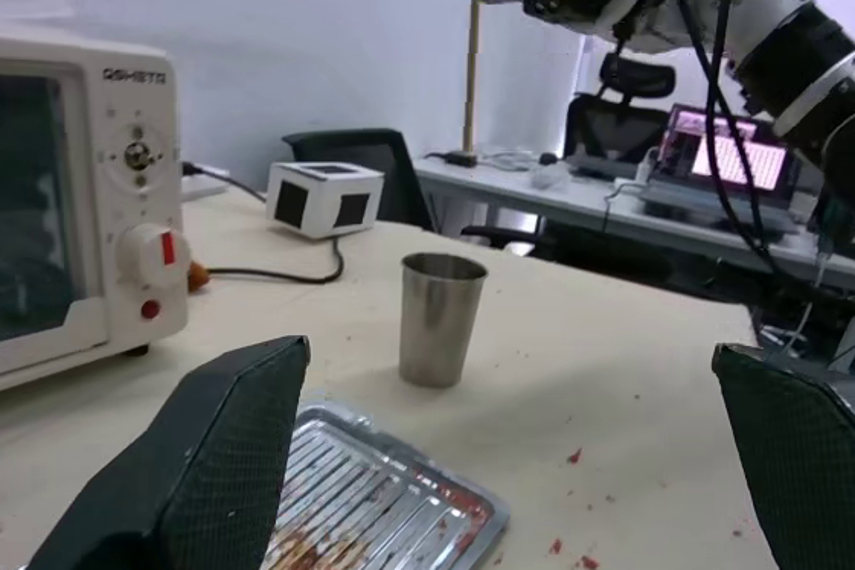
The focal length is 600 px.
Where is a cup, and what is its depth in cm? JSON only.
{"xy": [438, 317], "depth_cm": 41.0}
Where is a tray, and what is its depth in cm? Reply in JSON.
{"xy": [380, 528], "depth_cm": 28.8}
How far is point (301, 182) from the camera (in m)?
0.696
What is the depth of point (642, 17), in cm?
36.9
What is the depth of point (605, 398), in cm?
43.8
